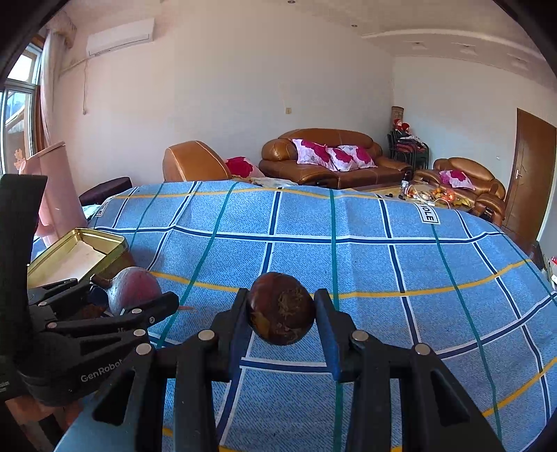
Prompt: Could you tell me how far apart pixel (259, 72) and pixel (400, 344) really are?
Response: That's roughly 289.0 centimeters.

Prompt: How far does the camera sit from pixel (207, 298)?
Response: I'd say 21.0 centimeters.

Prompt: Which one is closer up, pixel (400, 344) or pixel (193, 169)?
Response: The closer one is pixel (400, 344).

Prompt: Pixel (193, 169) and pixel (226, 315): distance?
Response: I get 121.7 centimeters.

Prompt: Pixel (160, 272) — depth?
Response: Estimated at 23.6 centimeters.

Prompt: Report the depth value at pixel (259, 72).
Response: Pixel (259, 72) sits about 204.4 centimeters away.

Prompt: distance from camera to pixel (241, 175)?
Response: Close to 182.2 centimeters.

